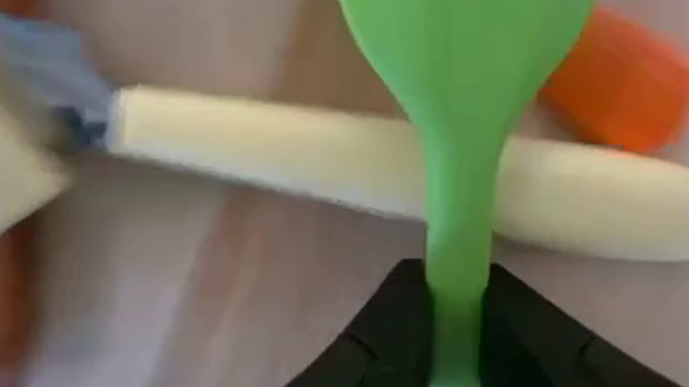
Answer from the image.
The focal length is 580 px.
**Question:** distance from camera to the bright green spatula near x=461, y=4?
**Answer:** Approximately 0.075 m.

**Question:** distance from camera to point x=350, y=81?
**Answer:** Approximately 0.100 m.

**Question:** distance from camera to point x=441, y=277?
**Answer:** Approximately 0.091 m.

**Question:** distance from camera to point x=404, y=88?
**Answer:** Approximately 0.082 m.

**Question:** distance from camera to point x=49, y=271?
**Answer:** Approximately 0.103 m.

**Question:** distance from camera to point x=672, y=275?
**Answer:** Approximately 0.123 m.

